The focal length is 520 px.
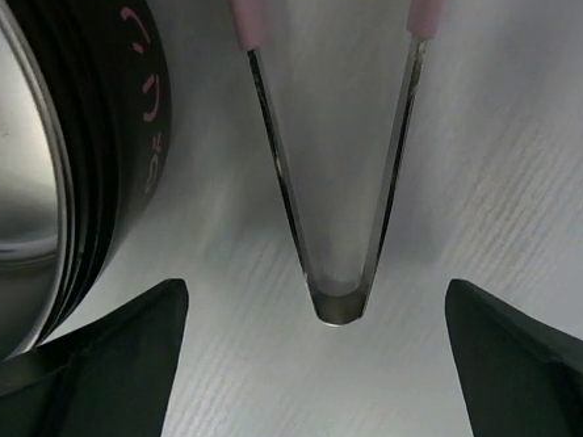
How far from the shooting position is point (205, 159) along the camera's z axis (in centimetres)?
15.0

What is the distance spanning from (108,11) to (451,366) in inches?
5.86

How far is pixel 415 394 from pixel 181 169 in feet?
0.369

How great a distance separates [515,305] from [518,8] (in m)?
0.090

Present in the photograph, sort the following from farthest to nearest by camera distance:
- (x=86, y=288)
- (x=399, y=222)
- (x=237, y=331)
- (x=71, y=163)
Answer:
(x=237, y=331), (x=399, y=222), (x=86, y=288), (x=71, y=163)

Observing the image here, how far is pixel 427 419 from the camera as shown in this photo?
0.610 feet

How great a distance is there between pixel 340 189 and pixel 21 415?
4.01 inches

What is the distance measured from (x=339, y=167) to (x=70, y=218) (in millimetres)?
79

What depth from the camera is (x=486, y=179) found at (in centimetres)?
14.6

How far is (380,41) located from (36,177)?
0.351 ft

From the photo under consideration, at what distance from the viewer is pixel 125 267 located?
0.167 m

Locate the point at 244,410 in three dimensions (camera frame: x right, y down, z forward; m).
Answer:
(-0.017, 0.071, 0.190)

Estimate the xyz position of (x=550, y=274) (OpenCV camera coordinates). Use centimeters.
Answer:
(8.2, 1.8, 15.7)

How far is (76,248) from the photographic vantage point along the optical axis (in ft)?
0.301

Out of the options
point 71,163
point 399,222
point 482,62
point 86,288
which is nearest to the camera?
point 71,163

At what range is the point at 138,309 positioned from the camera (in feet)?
0.387

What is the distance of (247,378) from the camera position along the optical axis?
0.183 m

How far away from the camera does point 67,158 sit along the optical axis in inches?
3.34

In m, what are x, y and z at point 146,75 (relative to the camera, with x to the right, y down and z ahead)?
(-0.032, -0.031, 0.114)

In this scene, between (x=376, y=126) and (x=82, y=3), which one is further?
(x=376, y=126)

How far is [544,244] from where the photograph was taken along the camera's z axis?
153 millimetres

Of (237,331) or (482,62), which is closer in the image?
(482,62)
